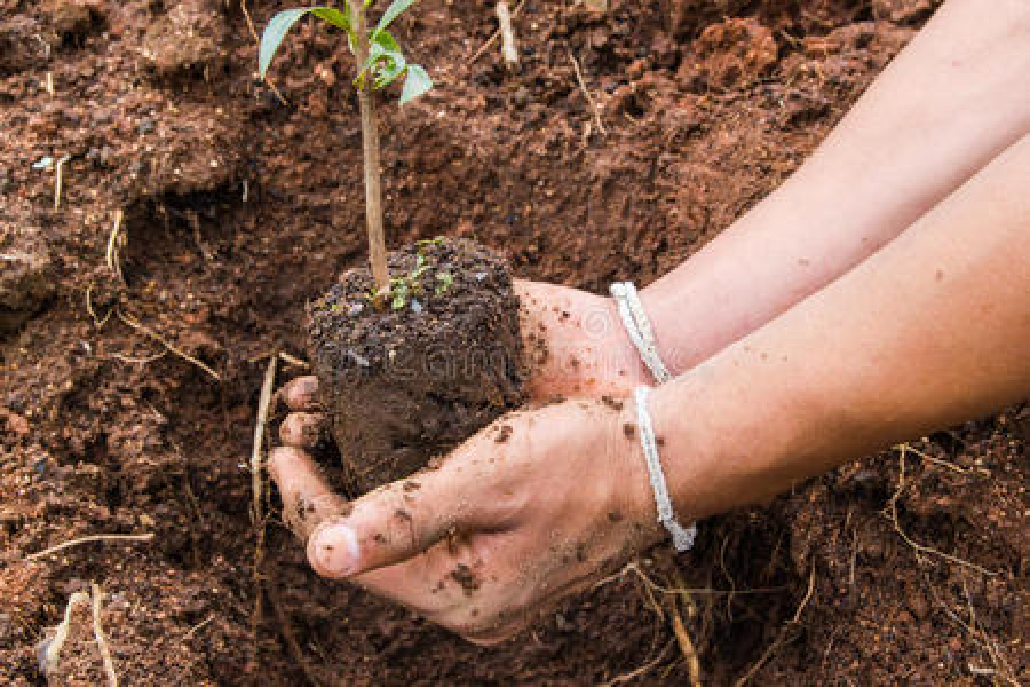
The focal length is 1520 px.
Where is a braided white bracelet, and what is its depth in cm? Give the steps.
Pixel: (660, 477)
Endpoints: (637, 388), (683, 550)
Size in the image = sqrt((683 - 637)**2 + (550 - 388)**2) = 168 px
Physical size ~ 6.1 cm
Distance from the camera = focal length * physical size / size in the image = 1520 * 6.1 / 168 = 55.2 cm
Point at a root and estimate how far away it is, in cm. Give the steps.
Pixel: (259, 493)
Endpoints: (255, 662), (273, 356)
Size in the image = sqrt((273 - 255)**2 + (662 - 356)**2) = 307 px
Physical size ~ 13.0 cm
Distance from the camera = focal length * physical size / size in the image = 1520 * 13.0 / 307 = 64.4 cm
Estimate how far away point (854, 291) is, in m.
0.50
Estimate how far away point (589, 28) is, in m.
0.71
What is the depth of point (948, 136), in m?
0.58
